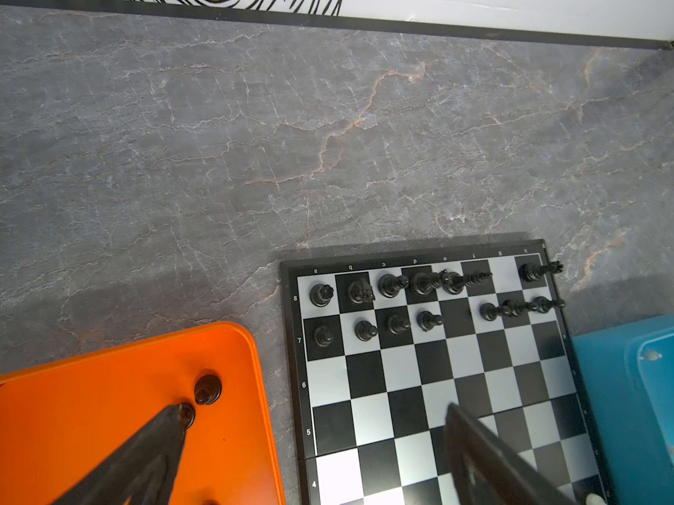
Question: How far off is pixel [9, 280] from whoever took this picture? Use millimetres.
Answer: Roughly 193 millimetres.

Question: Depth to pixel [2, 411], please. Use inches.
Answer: Roughly 6.8 inches.

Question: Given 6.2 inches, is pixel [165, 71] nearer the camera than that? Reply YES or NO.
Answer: NO.

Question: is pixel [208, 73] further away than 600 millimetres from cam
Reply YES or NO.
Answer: NO.

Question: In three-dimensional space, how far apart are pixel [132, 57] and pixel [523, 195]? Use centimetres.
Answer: Roughly 43.3 centimetres.

